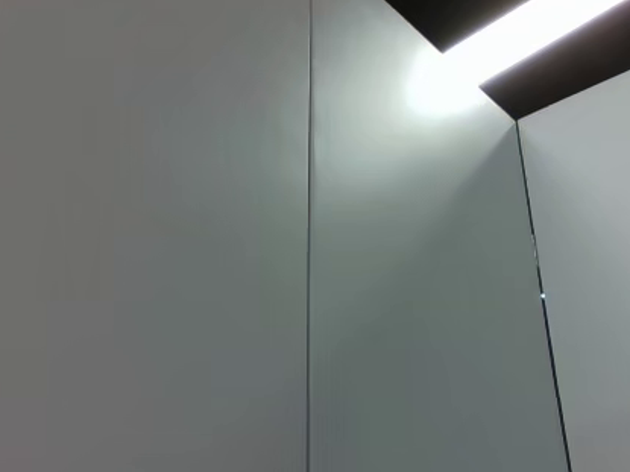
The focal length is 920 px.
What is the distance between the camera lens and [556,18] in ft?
8.13

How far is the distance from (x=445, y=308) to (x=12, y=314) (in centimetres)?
50.1

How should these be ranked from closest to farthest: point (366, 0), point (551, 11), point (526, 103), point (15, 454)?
1. point (15, 454)
2. point (366, 0)
3. point (551, 11)
4. point (526, 103)

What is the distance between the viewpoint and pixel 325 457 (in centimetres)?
65.9

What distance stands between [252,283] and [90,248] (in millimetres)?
148

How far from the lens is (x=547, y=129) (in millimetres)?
1239

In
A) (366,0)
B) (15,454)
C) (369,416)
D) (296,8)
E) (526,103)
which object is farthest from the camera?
(526,103)

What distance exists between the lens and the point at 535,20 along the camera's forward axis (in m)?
2.50

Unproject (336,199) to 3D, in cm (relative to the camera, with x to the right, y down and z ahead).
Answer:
(1.8, -3.2, 80.6)

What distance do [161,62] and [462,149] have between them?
496 millimetres

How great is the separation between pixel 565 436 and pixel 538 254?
24.3 cm

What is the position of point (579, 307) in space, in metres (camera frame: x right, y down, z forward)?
(0.305, 0.083, 1.075)

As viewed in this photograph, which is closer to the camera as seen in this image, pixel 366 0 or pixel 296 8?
pixel 296 8

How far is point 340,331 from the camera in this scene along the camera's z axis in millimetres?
735

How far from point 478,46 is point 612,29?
43.2 centimetres

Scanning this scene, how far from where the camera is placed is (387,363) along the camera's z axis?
776 millimetres

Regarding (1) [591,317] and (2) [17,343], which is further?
(1) [591,317]

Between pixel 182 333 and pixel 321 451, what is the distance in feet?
0.48

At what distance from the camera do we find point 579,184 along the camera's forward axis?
1.15m

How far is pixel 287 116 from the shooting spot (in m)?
0.80

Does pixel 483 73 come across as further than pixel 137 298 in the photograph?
Yes

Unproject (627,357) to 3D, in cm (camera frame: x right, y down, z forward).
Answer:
(33.5, 13.1, 99.8)

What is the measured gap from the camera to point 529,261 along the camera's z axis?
1125 millimetres
